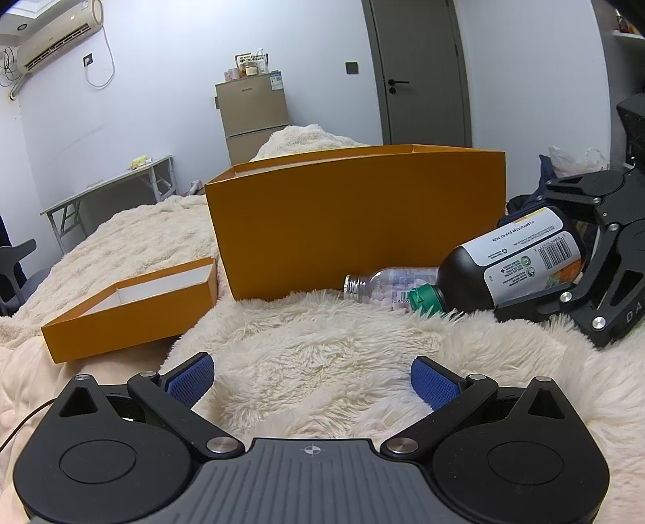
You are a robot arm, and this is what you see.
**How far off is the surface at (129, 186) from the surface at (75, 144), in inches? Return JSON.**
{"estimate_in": 24}

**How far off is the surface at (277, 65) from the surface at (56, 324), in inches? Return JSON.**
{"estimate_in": 73}

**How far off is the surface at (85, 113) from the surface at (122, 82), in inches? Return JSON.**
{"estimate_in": 13}

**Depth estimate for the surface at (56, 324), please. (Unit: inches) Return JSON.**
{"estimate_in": 10}

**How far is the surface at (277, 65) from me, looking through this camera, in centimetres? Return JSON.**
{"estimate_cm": 147}

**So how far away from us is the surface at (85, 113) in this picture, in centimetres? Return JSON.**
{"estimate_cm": 132}

